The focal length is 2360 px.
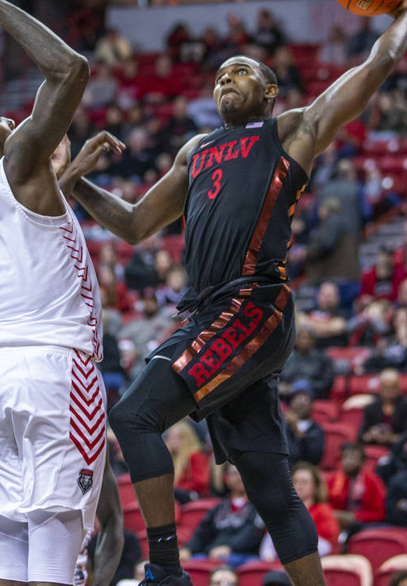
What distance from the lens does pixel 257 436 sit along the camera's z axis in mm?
8636

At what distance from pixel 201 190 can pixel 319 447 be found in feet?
37.5

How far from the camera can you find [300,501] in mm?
8829

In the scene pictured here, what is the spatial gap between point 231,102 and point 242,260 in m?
0.78

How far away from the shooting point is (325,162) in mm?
30114

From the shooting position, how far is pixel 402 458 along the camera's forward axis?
759 inches

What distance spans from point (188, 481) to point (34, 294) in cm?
1282

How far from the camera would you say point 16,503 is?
7897mm

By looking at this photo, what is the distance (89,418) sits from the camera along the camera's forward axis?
26.2 ft

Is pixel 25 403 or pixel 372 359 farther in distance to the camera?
pixel 372 359

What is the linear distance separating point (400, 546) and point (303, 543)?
9.02 metres

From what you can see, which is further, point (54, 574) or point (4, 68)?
point (4, 68)

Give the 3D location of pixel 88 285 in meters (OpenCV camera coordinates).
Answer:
(-0.41, -0.03, 8.31)

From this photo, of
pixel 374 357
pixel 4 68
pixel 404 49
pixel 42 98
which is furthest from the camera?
pixel 4 68

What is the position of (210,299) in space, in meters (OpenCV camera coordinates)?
(0.02, 0.02, 8.50)

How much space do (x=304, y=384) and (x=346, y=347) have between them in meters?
2.12

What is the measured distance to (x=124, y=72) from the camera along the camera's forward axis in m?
41.2

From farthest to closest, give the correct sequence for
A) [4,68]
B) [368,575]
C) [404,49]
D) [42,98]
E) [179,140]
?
[4,68]
[179,140]
[368,575]
[404,49]
[42,98]

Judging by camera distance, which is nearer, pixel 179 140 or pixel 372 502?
pixel 372 502

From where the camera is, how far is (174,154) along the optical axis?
107ft

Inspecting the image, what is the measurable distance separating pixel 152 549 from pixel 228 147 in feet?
5.21

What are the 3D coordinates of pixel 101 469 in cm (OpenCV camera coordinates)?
(-35, 61, 811)

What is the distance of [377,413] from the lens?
67.7 feet
